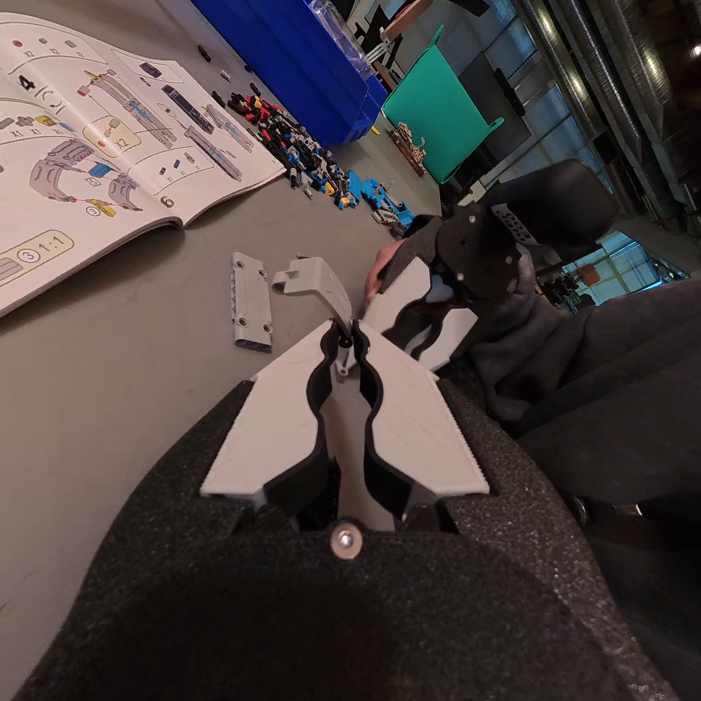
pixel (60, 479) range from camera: 101 millimeters
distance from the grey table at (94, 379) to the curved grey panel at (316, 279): 101 millimeters
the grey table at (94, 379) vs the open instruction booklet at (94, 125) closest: the grey table
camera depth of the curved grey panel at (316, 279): 126 millimeters
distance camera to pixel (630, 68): 3582 millimeters
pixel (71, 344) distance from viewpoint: 122 millimeters
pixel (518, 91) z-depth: 4955 millimeters
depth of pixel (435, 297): 252 millimeters
